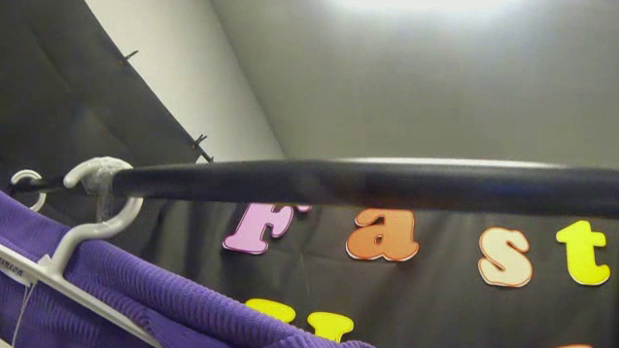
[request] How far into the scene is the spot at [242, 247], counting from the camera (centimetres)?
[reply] 98.4 centimetres
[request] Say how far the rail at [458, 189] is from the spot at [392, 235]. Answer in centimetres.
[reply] 88.8 centimetres
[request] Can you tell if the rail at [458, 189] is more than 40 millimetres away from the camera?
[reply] yes
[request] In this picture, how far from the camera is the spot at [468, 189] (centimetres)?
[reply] 8.1 centimetres
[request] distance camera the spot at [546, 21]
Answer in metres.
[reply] 1.169 metres
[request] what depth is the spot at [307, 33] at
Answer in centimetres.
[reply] 187.2 centimetres
